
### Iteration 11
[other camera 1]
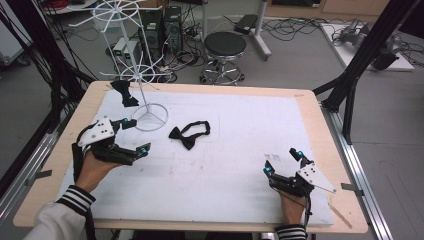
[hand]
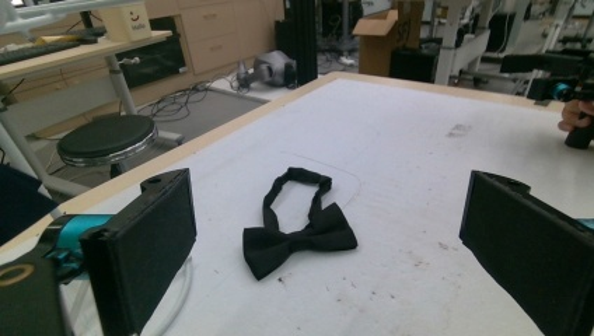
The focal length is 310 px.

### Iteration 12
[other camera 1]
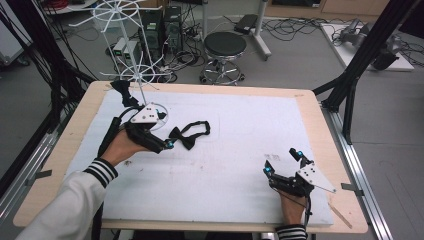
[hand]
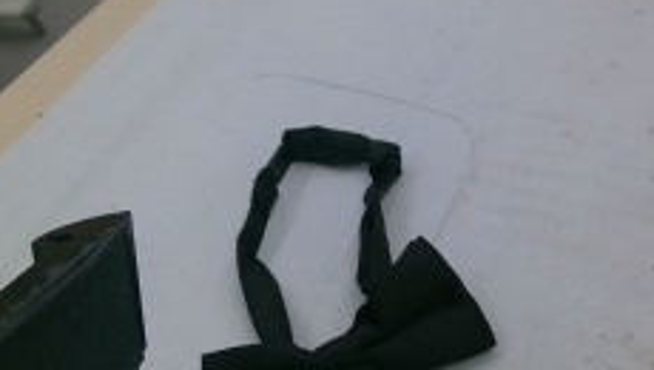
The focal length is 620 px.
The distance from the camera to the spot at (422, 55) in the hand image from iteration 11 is 1.99 m.
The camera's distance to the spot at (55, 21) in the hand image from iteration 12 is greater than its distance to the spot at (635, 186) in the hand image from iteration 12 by 1.46 m.
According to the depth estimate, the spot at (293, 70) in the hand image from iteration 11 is 2.46 m from the camera.
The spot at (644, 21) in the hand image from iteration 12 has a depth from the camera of 0.30 m.
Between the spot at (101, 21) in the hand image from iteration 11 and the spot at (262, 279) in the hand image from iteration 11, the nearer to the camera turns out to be the spot at (262, 279) in the hand image from iteration 11.
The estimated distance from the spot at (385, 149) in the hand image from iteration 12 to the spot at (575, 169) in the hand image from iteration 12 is 0.08 m.
